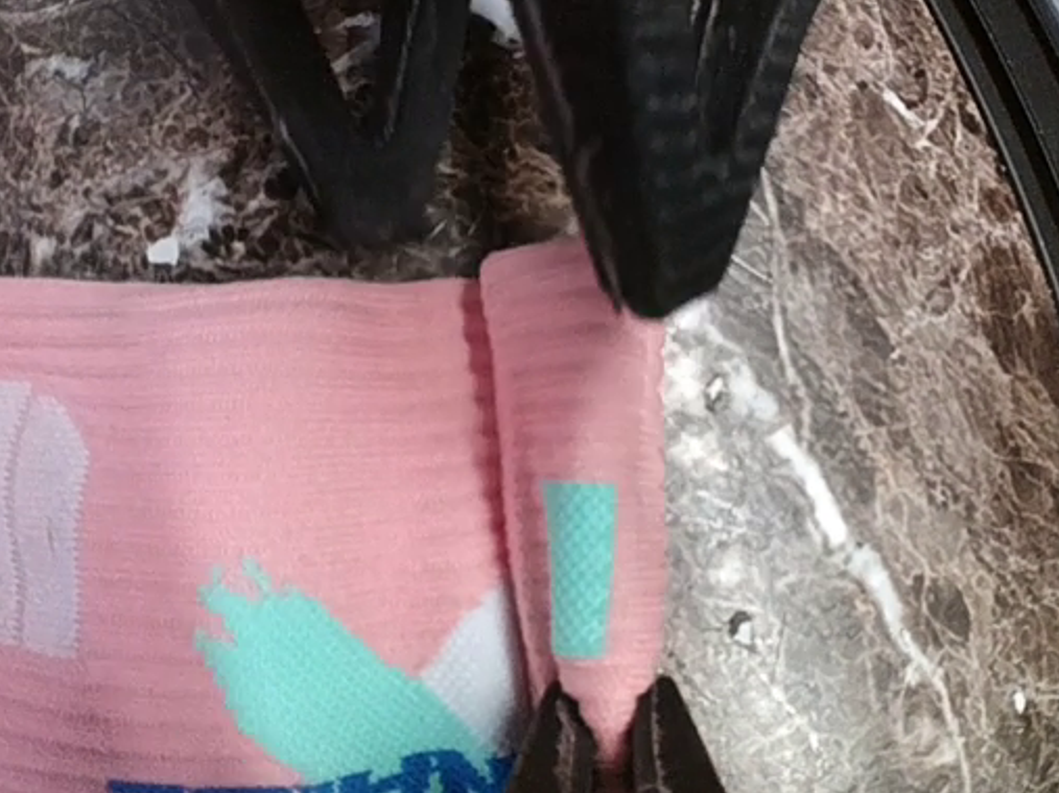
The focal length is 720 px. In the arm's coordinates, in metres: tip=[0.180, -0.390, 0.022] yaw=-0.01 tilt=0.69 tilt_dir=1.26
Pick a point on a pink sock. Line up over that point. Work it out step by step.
Pink sock: pixel (260, 518)
Where the gripper would land: (596, 688)
Gap right in the image ≈ -0.049 m
Gap up in the image ≈ 0.028 m
Image right, in the arm's axes = (cos(yaw), sin(yaw)) = (cos(-0.01), sin(-0.01)) = (1.000, -0.010)
Image up, in the arm's axes = (-sin(yaw), cos(yaw)) = (0.010, 1.000)
Move = gap right × image right + gap up × image up = -0.049 × (1.000, -0.010) + 0.028 × (0.010, 1.000) = (-0.049, 0.028) m
Target = tip + move = (0.180, -0.390) + (-0.049, 0.028) = (0.131, -0.362) m
Length of the move = √((-0.049)² + 0.028²) = 0.056 m
Lined up already (within 0.02 m)? 0.056 ≥ 0.02, so no
